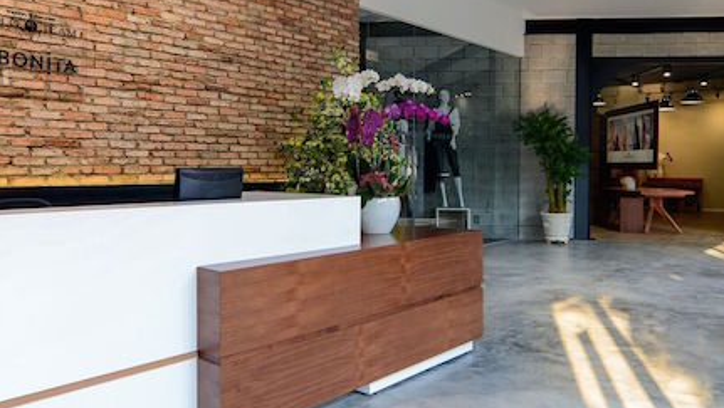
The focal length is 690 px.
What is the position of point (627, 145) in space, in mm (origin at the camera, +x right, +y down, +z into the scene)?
(5620, -1247, 14228)

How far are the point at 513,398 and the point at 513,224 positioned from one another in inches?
293

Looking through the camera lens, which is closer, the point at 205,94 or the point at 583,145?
the point at 205,94

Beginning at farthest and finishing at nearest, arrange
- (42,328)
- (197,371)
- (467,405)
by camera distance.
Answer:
(467,405) → (197,371) → (42,328)

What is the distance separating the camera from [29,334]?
98.5 inches

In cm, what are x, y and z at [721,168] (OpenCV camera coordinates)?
(940, -92, 1751)

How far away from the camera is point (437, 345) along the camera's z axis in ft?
13.5

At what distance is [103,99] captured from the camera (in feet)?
17.8

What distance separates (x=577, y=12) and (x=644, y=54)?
4.49 ft

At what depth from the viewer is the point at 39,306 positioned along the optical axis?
2.52 m

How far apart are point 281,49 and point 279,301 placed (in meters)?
4.27

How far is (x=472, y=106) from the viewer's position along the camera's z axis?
9.87m

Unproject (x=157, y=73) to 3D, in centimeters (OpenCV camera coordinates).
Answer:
(-171, -110, 577)

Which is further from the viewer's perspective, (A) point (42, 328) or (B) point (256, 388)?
(B) point (256, 388)

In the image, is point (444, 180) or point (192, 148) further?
point (444, 180)

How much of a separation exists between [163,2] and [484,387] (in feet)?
13.3

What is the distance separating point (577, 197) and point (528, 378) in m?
7.53

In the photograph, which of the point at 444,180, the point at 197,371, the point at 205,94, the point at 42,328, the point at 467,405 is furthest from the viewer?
the point at 444,180

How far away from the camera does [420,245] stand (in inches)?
155

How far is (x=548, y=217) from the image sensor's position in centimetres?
1048

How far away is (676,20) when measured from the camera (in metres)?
10.7

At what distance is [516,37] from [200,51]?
612 centimetres

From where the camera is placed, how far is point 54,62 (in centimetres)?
511
